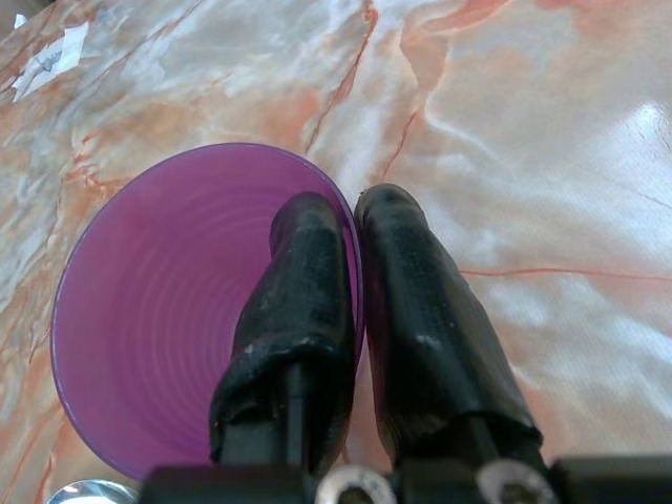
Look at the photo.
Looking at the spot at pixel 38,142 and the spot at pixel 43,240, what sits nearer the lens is the spot at pixel 43,240.
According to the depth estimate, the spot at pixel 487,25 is 0.212 m from the camera.
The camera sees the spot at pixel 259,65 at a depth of 0.288 m.
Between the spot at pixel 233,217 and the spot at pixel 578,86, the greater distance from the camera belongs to the spot at pixel 578,86.
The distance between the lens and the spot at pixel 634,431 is 0.109 m.
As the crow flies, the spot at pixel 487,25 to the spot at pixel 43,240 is 0.313 m.
